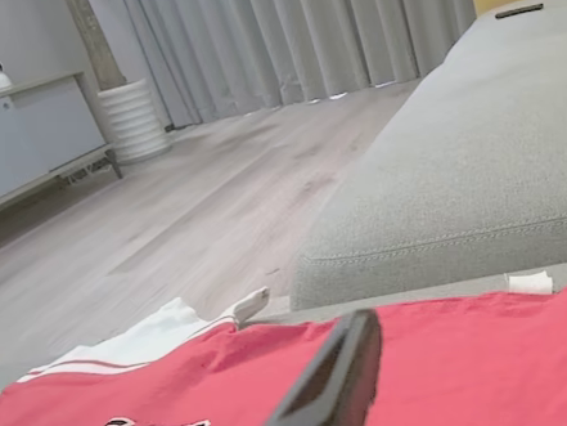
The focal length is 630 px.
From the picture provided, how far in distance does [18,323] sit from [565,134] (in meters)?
1.57

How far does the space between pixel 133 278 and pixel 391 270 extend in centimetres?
138.5

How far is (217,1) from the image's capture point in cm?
407.0

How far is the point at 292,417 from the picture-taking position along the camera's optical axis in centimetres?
8.7

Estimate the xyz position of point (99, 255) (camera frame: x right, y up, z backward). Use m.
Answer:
(-0.541, -0.140, -2.238)

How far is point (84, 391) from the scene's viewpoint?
16.78 inches

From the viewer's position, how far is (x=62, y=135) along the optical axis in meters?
3.08

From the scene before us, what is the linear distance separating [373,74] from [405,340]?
3.67 m

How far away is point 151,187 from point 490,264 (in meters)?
2.51

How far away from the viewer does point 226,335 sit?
41.5 cm

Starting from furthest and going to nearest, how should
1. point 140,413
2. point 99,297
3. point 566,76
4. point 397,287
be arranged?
point 99,297 → point 566,76 → point 397,287 → point 140,413

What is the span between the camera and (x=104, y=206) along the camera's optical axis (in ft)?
9.49

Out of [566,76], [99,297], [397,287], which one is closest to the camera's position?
[397,287]

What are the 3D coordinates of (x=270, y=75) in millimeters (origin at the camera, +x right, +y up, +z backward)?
(-55, 818, -4118)

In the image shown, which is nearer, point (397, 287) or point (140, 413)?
point (140, 413)

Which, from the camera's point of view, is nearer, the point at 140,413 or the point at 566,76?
the point at 140,413

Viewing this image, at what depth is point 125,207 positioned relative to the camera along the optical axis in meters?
2.74

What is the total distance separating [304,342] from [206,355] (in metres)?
0.06

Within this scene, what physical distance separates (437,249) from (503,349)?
0.988 feet

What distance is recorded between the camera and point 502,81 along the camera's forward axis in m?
0.99

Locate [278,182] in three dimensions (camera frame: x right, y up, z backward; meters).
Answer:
(-0.011, 0.108, -2.421)

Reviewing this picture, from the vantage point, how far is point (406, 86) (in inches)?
141.99
